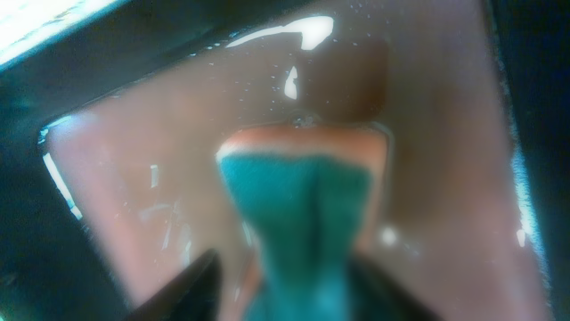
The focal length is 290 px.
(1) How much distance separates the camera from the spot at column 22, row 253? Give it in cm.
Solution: Close to 11.0 cm.
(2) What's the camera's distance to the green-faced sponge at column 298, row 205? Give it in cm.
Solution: 8.4 cm, roughly.
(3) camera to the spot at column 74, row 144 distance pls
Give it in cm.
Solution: The camera is 12.2 cm from the spot at column 74, row 144.
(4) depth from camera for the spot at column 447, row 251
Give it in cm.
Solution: 10.6 cm, roughly.
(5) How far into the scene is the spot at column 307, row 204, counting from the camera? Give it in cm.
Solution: Estimated at 8.4 cm.
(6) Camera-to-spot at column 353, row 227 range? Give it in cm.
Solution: It's about 8.5 cm away.
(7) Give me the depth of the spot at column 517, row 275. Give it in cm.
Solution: It's 10.4 cm away.
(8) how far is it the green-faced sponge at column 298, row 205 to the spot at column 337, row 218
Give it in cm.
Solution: Best guess: 1.2 cm.
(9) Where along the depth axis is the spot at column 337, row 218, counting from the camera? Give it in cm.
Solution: It's 8.4 cm away.
